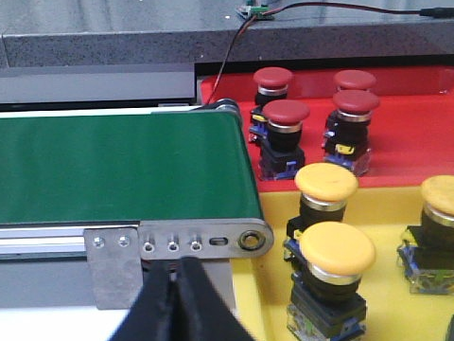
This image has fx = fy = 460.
how wide is the metal bracket near (112, 247), more than 15 millimeters? Return a boolean.
True
What's the camera's distance to the red button near (280, 112)? Reply in plain English.
The depth of the red button near (280, 112) is 384 millimeters.
So how far away from us is the metal bracket near (112, 247) in this picture? Reply in plain English.
From the lens, the metal bracket near (112, 247) is about 288 millimeters away.
Let me check the distance from the red button near (280, 112) to the metal bracket near (112, 247). Reply in plain English.
The distance of the red button near (280, 112) from the metal bracket near (112, 247) is about 185 millimeters.
